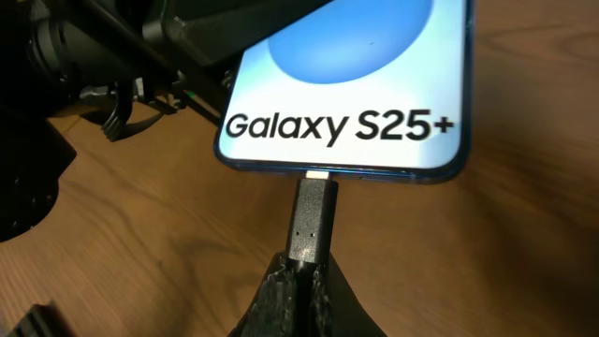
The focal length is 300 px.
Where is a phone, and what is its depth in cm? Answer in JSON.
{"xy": [350, 104], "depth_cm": 8.7}
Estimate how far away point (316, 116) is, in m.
0.090
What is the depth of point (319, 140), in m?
0.087
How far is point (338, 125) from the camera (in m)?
0.087
